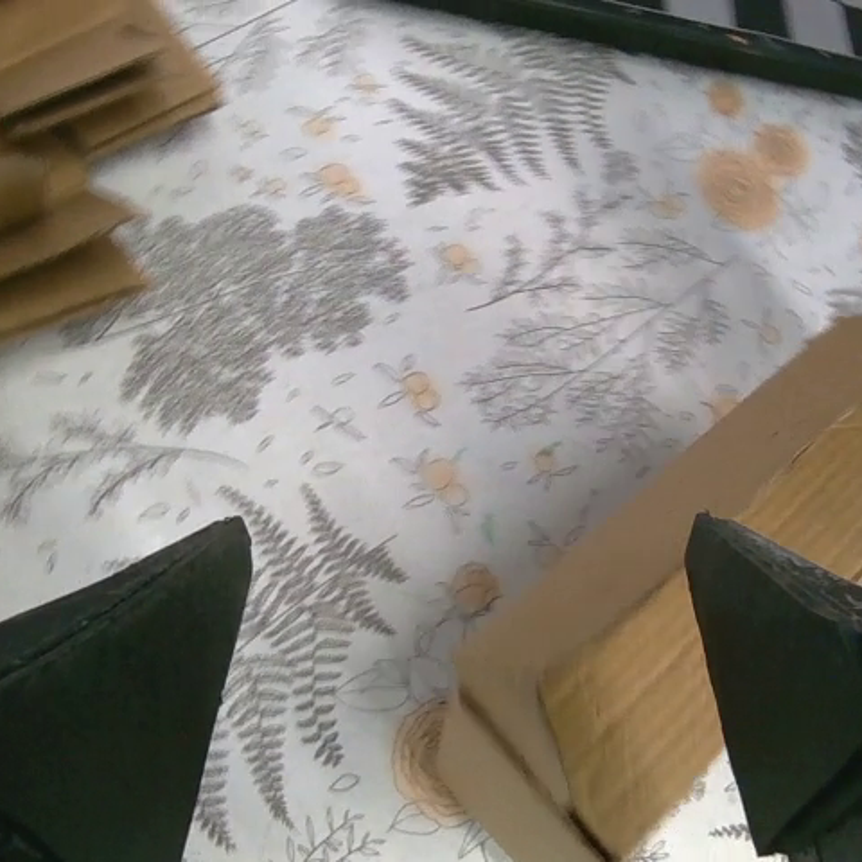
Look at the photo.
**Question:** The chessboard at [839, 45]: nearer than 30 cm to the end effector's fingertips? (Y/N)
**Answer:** N

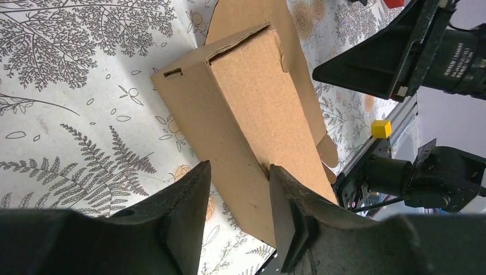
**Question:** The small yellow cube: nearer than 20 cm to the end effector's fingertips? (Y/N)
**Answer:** N

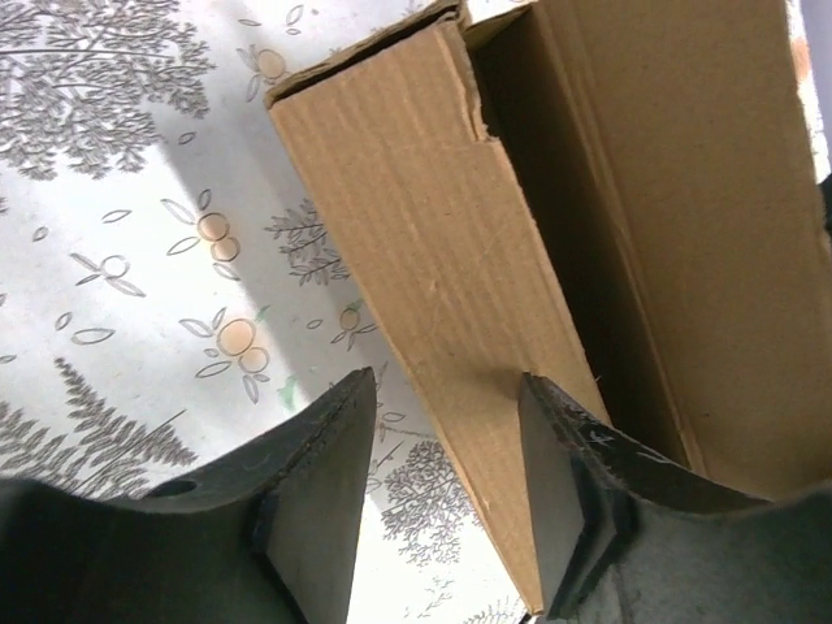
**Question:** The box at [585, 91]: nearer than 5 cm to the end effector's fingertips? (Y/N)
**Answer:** N

